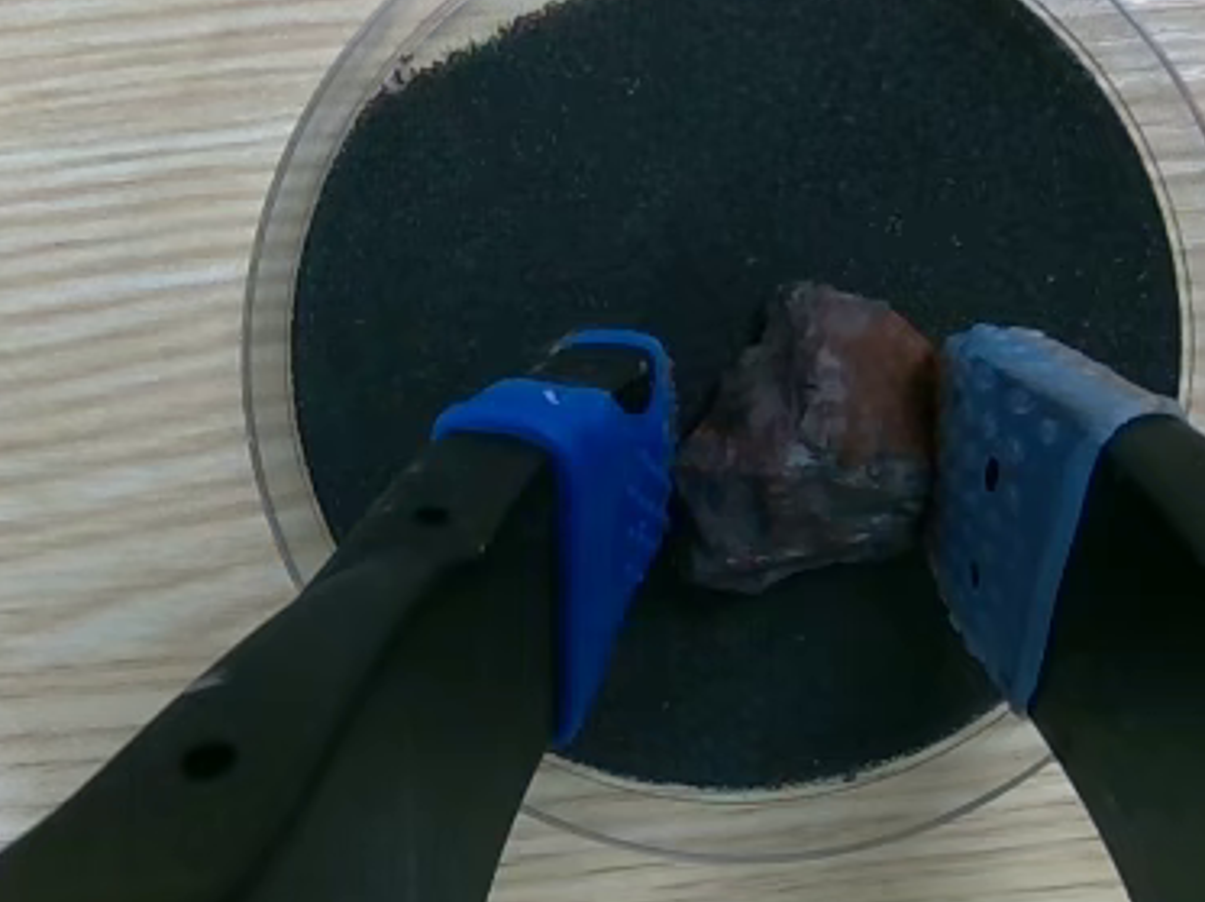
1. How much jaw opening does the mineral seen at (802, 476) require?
1.1in
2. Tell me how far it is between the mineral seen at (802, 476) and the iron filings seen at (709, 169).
1.4in
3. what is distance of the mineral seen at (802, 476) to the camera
5.3in
